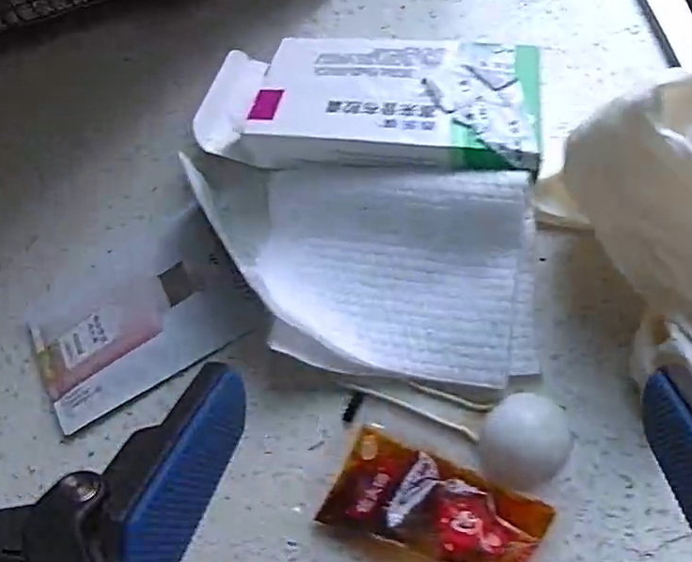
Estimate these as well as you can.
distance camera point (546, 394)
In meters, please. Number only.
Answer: 0.172
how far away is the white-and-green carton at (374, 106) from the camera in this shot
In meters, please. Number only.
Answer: 0.192
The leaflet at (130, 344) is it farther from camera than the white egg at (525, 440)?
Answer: Yes
